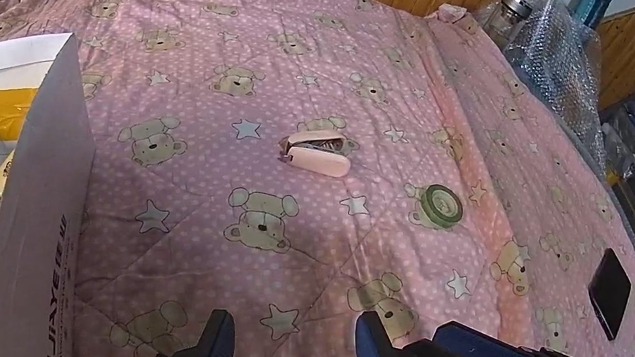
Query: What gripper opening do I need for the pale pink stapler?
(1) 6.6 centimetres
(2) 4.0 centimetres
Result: (2)
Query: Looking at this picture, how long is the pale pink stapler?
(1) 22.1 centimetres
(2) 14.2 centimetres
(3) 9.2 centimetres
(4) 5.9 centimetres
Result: (4)
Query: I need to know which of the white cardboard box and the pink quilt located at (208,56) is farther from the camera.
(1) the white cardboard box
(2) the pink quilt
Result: (2)
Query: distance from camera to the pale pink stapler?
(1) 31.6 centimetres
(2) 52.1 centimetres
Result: (1)
